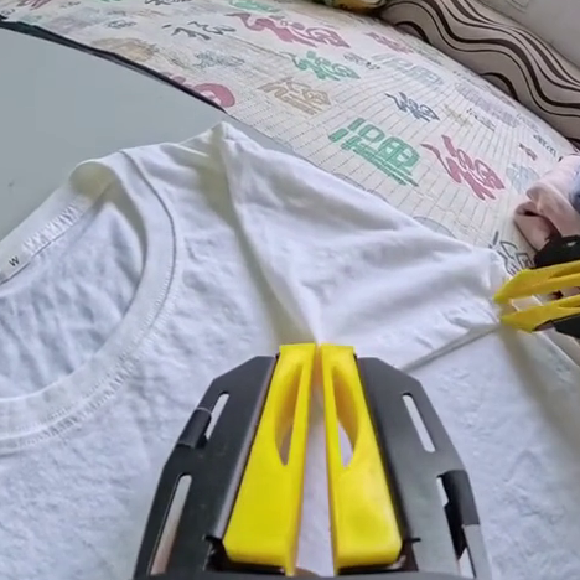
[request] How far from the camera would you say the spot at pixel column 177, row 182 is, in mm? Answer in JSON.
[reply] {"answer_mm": 252}
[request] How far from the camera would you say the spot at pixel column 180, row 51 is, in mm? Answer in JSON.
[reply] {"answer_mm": 463}
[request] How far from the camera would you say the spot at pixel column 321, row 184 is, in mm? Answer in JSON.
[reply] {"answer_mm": 279}
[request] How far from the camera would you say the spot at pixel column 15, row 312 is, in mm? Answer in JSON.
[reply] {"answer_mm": 173}
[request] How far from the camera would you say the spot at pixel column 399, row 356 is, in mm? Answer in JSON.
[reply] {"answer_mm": 217}
